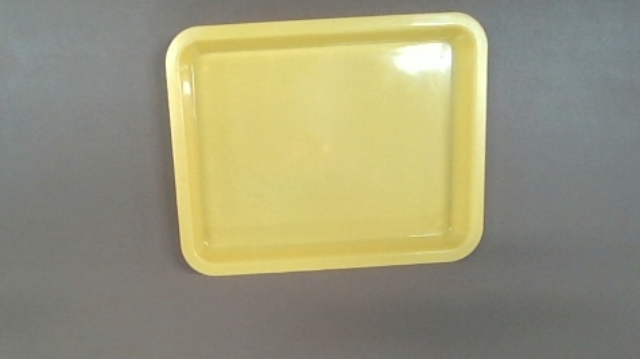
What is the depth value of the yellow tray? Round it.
Estimated at 0.58 meters.
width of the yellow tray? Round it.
About 0.33 meters across.
